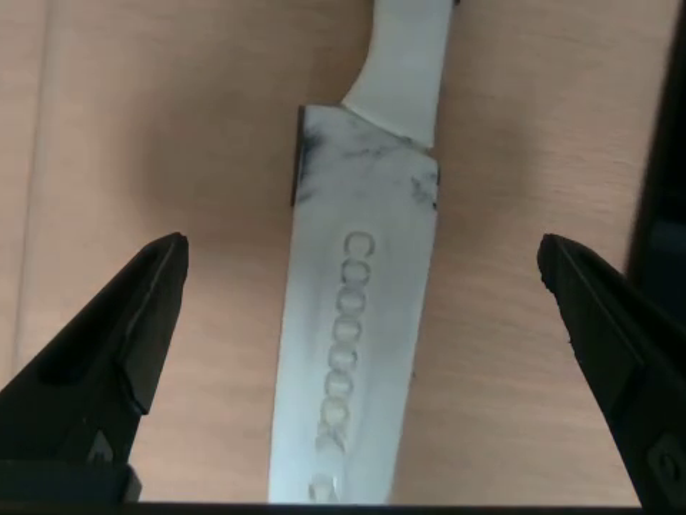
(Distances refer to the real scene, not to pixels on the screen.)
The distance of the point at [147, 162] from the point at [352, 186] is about 2.8 inches.
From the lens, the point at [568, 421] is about 7.3 inches away.
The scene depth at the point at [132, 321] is 3.6 inches.
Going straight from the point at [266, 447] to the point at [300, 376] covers 1.3 inches.
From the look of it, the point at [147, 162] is 6.2 inches from the camera.
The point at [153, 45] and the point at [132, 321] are 4.3 inches apart.
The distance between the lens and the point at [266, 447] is 6.7 inches.
